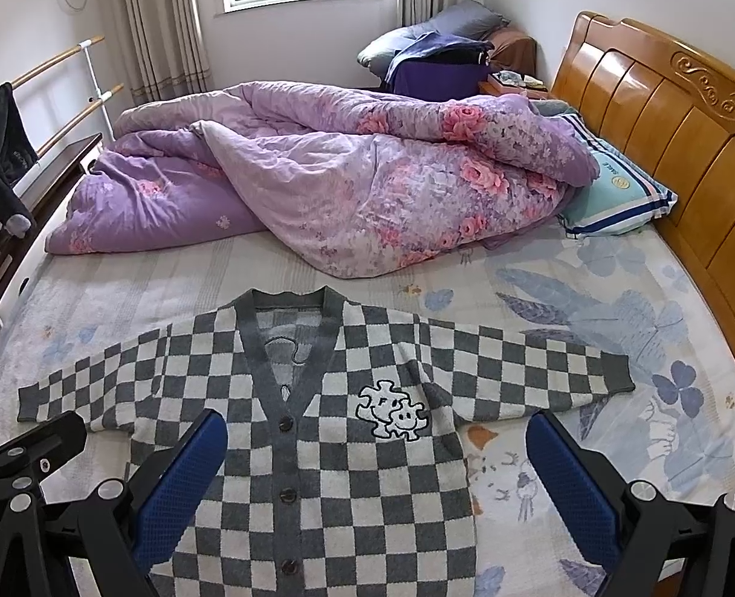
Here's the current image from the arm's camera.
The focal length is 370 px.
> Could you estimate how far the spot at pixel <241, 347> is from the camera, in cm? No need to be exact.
around 71 cm
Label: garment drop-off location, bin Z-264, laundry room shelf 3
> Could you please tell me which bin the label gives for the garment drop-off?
Bin Z-264
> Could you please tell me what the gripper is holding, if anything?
The gripper is not holding anything.
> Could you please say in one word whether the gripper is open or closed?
Open
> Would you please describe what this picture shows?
A grey-and-white checkered cardigan is laid out on a bed with a crumpled purple floral quilt and a teal pillow behind it, with two gripper fingers in the foreground.
